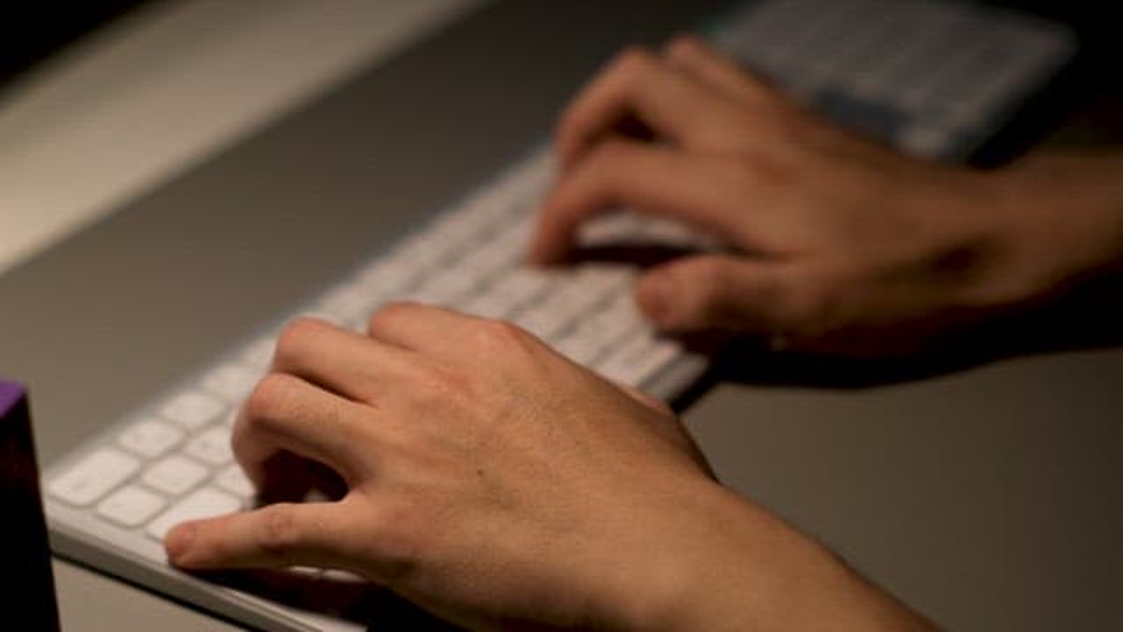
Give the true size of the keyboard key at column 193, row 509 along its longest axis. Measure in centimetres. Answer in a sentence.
End to end, the keyboard key at column 193, row 509 spans about 1.8 cm.
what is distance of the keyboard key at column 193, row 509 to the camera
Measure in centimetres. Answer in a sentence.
The keyboard key at column 193, row 509 is at a depth of 59.9 cm.
